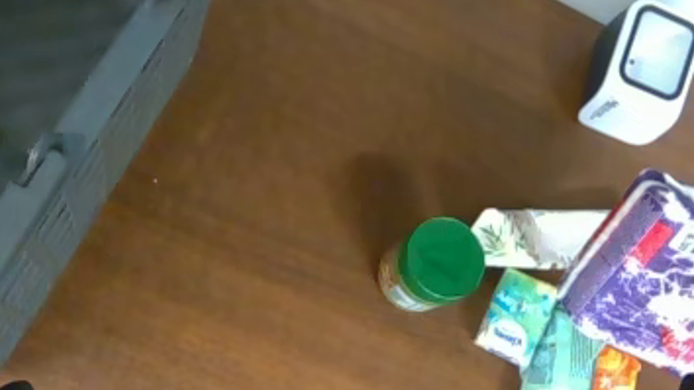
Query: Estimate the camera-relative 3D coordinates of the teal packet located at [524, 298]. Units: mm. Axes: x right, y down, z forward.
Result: (142, 96, 564)
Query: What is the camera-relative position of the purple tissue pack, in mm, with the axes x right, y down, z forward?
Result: (223, 41, 447)
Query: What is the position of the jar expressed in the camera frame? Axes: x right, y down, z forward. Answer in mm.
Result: (53, 59, 501)
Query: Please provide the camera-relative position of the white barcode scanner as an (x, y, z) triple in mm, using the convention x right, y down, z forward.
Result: (285, -148, 643)
